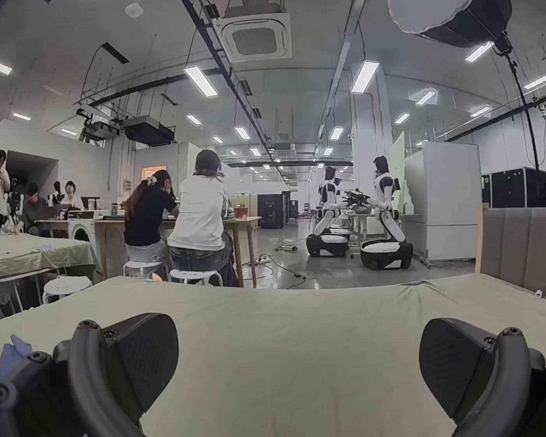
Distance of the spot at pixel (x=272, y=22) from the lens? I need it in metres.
2.116 m
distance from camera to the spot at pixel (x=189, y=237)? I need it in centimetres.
129.7 cm
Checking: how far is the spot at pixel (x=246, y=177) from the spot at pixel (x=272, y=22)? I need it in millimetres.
6090 mm
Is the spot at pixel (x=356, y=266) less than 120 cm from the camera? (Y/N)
N
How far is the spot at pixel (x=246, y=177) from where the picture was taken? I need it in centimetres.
805.3 cm
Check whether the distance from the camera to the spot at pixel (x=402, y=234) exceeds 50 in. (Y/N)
Y
